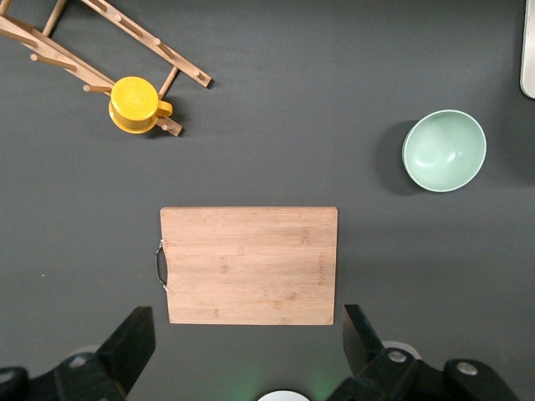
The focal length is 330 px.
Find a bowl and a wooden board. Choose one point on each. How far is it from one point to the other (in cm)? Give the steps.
Bowl: pixel (445, 148), depth ~ 57.5 cm
Wooden board: pixel (246, 265), depth ~ 62.6 cm
Offset in the image plane ~ 42.0 cm
Depth offset = 62.6 - 57.5 = 5.1 cm
Straight-line distance = sqrt(offset in the image plane**2 + depth offset**2) = sqrt(42.0**2 + 5.1**2) = 42.3 cm
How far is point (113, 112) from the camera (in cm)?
51.0
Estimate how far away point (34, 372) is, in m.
0.698
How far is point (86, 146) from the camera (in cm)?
60.2
